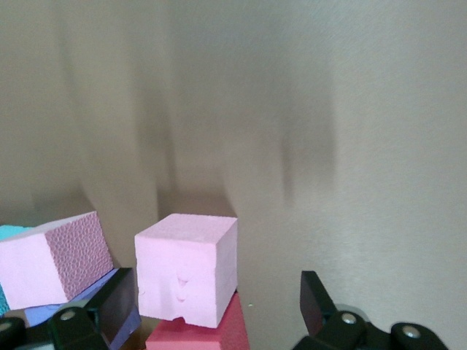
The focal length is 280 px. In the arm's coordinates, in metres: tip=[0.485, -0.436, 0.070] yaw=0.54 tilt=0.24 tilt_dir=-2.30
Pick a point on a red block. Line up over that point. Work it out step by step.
Red block: at (201, 334)
Spot straight below the gripper: (244, 238)
Offset right in the image ~ -0.019 m
Offset up in the image ~ -0.048 m
Image right, in the arm's axes = (cos(yaw), sin(yaw)) = (cos(0.54), sin(0.54)) = (0.858, 0.514)
Image up, in the arm's axes = (-sin(yaw), cos(yaw)) = (-0.514, 0.858)
Move = offset right * image right + offset up * image up = -0.019 * (0.858, 0.514) + (-0.048) * (-0.514, 0.858) = (0.008, -0.051) m
Goal = tip + move = (0.485, -0.436) + (0.008, -0.051) = (0.493, -0.487) m
Length of the move = sqrt(0.008**2 + (-0.051)**2) = 0.052 m
Lined up already (within 0.02 m)? 0.052 >= 0.02, so no
